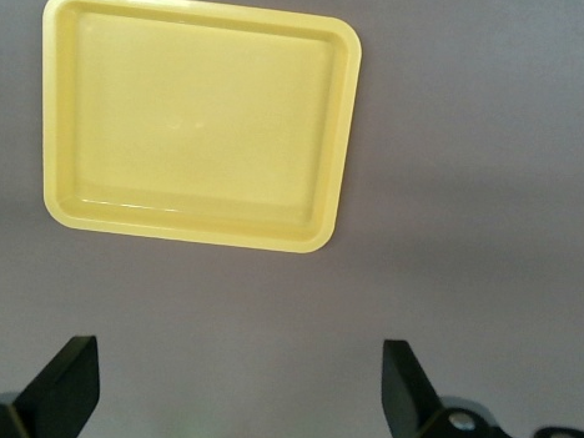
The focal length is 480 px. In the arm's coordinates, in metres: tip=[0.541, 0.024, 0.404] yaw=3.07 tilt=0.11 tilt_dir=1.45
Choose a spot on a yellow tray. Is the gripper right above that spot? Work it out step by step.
Yellow tray: pixel (200, 9)
Where the gripper would land: (266, 146)
Offset right in the image ≈ -0.067 m
Offset up in the image ≈ 0.151 m
Image right, in the arm's axes = (cos(yaw), sin(yaw)) = (cos(3.07), sin(3.07)) = (-0.997, 0.072)
Image up, in the arm's axes = (-sin(yaw), cos(yaw)) = (-0.072, -0.997)
Move = offset right × image right + offset up × image up = -0.067 × (-0.997, 0.072) + 0.151 × (-0.072, -0.997) = (0.056, -0.155) m
Goal = tip + move = (0.541, 0.024) + (0.056, -0.155) = (0.597, -0.131) m
Distance to move = √(0.056² + (-0.155)²) = 0.165 m
Lined up (within 0.02 m)? 0.165 ≥ 0.02, so no
